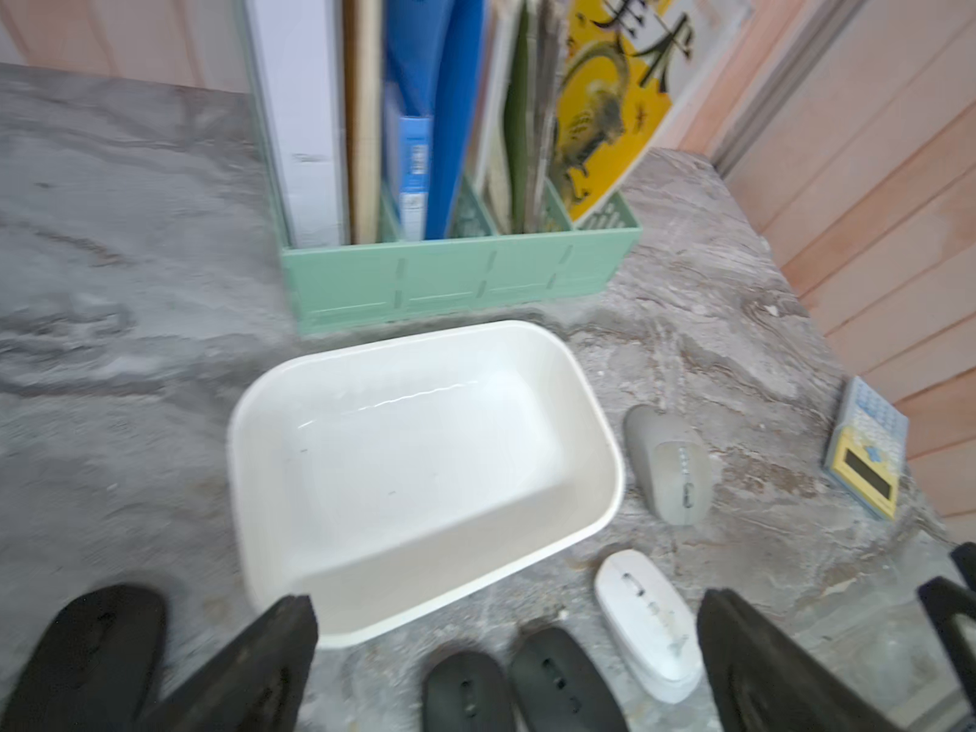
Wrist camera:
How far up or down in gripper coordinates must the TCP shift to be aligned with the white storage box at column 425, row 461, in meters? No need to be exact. 0.12 meters down
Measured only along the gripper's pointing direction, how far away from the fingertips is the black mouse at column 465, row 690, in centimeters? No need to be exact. approximately 8 centimeters
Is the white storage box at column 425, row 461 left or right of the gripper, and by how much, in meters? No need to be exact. 0.06 meters left
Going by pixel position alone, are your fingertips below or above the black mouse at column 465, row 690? above
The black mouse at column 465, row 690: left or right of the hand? left
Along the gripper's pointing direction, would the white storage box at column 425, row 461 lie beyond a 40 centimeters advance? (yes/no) no
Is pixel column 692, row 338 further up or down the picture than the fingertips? up
